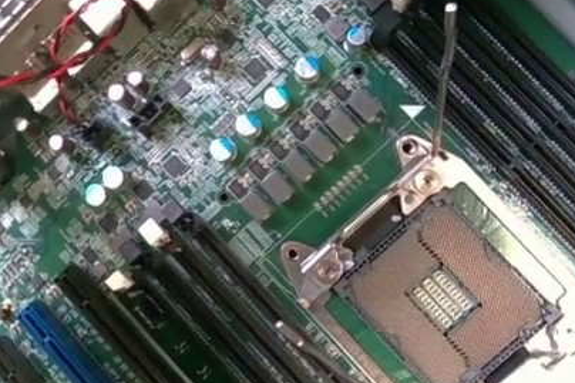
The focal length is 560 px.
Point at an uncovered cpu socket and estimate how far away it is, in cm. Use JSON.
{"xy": [443, 271], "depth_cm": 19.8}
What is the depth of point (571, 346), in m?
0.188
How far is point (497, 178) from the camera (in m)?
0.196
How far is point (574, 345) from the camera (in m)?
0.188
